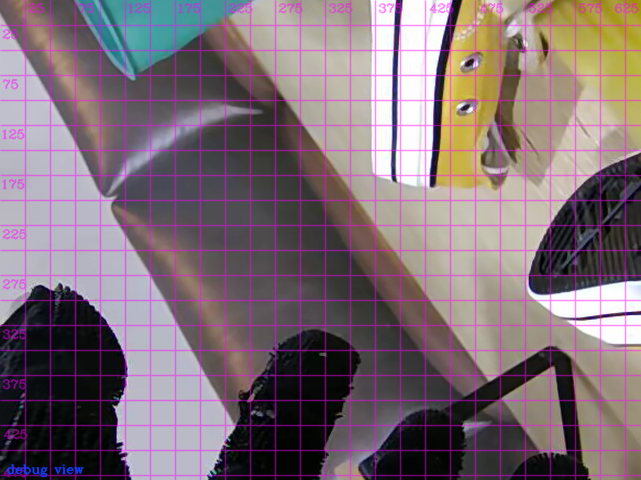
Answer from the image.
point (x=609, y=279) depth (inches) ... 6.8
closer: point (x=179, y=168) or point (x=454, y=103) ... point (x=454, y=103)
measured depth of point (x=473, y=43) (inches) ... 9.7
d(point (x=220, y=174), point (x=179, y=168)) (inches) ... 1.8
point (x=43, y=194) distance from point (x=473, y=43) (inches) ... 21.2
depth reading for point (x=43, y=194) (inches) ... 25.5
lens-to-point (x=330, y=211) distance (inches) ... 25.4
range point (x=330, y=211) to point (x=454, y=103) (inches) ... 14.9
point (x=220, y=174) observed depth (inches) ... 26.2
